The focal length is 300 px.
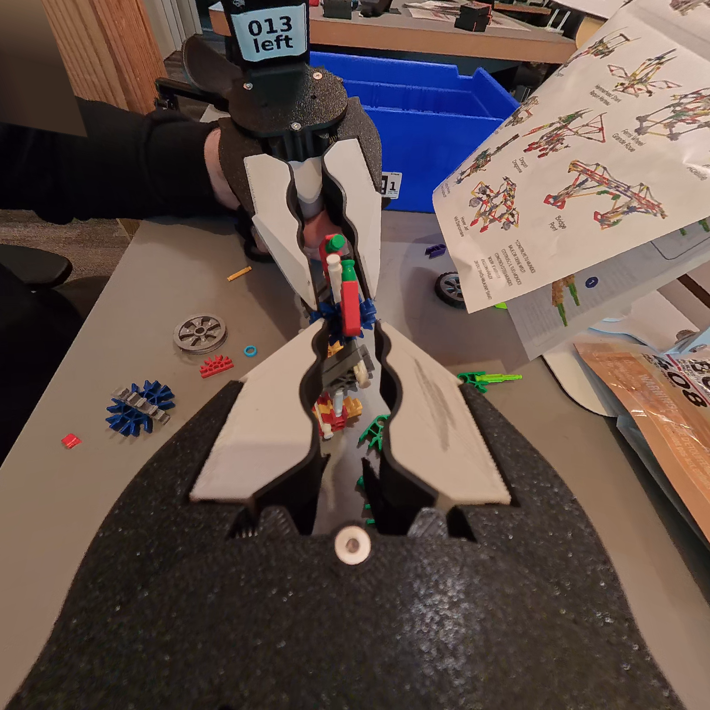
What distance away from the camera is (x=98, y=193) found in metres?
0.290

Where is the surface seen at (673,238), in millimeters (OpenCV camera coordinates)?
(160, -59, 150)

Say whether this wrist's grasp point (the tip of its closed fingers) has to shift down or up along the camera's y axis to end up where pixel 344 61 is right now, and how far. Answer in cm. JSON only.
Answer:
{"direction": "up", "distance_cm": 37.8}

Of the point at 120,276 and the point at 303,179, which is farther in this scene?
the point at 120,276

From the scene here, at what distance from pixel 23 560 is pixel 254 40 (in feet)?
0.989

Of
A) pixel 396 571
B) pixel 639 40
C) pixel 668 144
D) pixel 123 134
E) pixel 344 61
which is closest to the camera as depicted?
pixel 396 571

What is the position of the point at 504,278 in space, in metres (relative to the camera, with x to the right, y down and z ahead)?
(0.079, -0.041, 0.158)

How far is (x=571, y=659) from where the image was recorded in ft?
0.131

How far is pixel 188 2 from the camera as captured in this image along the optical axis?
378.2cm

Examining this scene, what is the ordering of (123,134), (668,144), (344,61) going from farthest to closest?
(344,61) > (123,134) > (668,144)

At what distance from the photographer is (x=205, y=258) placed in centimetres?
29.6

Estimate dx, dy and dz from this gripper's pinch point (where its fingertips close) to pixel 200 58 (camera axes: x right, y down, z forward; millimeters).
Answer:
(-202, -371, 235)

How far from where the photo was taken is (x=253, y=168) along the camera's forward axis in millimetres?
174

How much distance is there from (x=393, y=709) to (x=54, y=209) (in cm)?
45.3

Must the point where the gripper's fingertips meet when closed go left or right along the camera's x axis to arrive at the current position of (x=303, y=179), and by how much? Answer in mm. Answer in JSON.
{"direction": "left", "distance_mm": 35}

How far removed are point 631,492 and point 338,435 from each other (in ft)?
0.623

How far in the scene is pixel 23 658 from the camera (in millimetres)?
130

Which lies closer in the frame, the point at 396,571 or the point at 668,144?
the point at 396,571

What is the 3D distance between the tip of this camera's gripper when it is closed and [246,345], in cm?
12.2

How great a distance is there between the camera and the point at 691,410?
0.692 feet

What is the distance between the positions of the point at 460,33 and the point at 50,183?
75.7cm

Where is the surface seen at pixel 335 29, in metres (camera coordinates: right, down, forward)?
(-0.036, -0.624, 0.570)

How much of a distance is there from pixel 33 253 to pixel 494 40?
3.019 ft

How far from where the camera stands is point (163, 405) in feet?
0.645

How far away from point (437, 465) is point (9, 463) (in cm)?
24.8

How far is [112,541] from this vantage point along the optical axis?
55 millimetres

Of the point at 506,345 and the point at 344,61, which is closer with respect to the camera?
the point at 506,345
